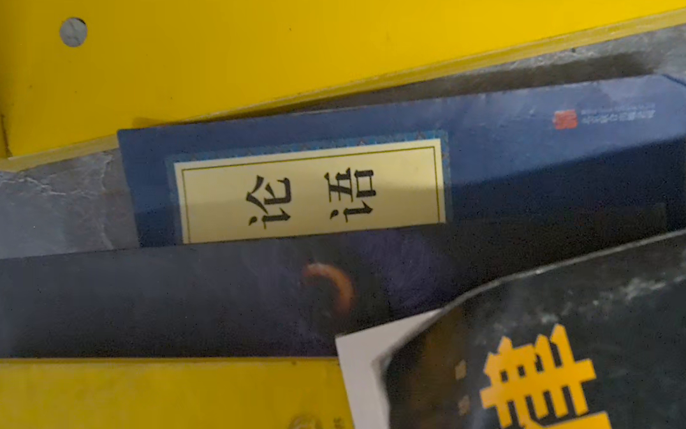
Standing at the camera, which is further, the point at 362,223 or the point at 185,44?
the point at 185,44

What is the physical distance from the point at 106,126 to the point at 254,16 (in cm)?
6.3

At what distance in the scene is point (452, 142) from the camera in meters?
0.130

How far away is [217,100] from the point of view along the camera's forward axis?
15.8 centimetres

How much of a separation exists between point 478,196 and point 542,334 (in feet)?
0.152

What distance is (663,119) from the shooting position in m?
0.114

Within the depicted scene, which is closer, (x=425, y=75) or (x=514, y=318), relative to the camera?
(x=514, y=318)

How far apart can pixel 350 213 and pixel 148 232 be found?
69 mm

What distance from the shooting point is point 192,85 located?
0.160 meters

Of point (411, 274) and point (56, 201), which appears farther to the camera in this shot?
point (56, 201)

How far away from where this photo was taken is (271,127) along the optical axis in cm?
14.5

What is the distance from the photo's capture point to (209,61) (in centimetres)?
15.9

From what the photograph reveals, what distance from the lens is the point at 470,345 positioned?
0.100 meters

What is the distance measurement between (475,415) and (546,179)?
0.228ft

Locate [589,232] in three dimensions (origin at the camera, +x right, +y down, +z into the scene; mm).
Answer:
(72, 5, 116)

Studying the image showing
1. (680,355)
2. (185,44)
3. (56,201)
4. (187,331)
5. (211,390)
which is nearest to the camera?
(680,355)

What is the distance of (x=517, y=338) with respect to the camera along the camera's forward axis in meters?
0.098

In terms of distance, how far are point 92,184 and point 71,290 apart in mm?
51

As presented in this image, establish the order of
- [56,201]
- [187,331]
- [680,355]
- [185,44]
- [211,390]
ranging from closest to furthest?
[680,355] → [211,390] → [187,331] → [185,44] → [56,201]

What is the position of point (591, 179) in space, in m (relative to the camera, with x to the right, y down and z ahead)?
(0.076, -0.010, 0.122)

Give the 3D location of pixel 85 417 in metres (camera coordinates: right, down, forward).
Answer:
(-0.062, 0.047, 0.114)

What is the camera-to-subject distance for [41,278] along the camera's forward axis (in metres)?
0.145

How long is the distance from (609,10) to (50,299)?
7.73 inches
